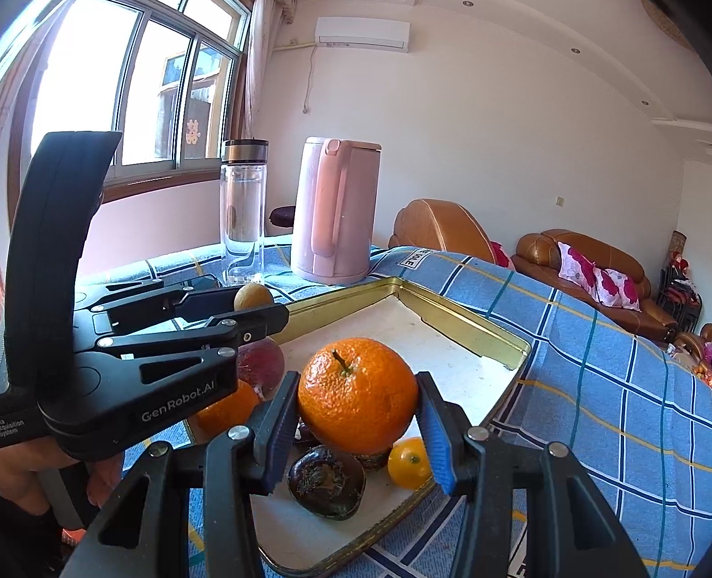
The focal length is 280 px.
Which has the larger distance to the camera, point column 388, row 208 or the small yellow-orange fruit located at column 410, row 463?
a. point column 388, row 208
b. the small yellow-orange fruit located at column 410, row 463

a

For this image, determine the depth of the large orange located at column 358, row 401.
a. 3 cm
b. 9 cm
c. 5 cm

b

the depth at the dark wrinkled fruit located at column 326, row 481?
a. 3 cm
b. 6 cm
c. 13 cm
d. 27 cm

c

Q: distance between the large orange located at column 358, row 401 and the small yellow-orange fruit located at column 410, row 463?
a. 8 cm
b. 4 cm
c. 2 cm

a

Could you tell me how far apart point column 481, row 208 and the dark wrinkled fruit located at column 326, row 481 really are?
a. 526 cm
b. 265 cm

b

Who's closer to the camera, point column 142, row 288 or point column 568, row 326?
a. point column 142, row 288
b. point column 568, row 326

a

